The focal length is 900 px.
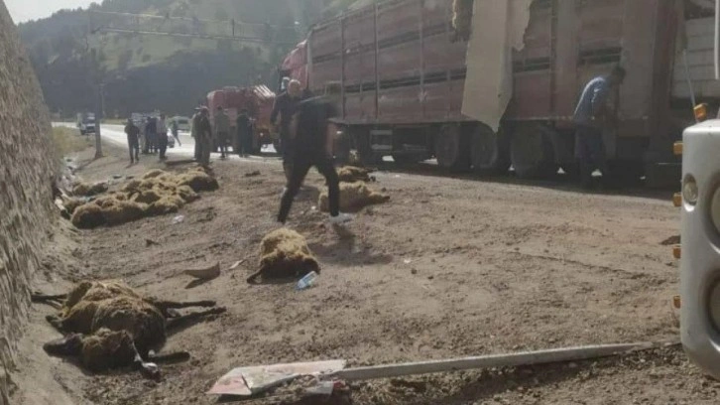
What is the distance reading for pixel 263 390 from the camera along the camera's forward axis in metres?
4.96

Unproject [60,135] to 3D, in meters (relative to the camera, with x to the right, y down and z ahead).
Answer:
(-16.26, -3.63, 48.88)

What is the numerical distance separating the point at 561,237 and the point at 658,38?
5360 mm

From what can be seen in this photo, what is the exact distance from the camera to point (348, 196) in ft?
36.9

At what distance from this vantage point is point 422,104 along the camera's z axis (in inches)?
744

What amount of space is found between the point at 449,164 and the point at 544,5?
16.2 ft

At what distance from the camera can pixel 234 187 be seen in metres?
16.9

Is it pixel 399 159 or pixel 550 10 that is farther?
pixel 399 159

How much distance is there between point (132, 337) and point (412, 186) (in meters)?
7.85

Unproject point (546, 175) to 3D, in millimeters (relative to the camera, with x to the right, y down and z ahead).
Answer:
(3170, -463, 15289)

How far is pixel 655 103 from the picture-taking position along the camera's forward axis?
12211mm

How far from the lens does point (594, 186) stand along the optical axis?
43.7 ft

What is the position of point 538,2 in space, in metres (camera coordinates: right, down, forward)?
(2.87, -3.22, 14.54)

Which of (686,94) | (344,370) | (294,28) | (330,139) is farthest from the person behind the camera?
(294,28)

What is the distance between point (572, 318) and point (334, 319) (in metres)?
1.81

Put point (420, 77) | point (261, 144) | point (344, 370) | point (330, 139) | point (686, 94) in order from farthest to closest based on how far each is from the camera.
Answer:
point (261, 144) → point (420, 77) → point (686, 94) → point (330, 139) → point (344, 370)

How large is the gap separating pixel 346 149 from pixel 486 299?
59.2 feet

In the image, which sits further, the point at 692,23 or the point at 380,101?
the point at 380,101

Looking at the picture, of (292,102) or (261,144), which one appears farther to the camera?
(261,144)

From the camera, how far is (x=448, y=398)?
480cm

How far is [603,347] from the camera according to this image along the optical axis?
4.76 meters

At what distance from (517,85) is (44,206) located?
26.1 feet

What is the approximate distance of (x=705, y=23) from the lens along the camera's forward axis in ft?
37.7
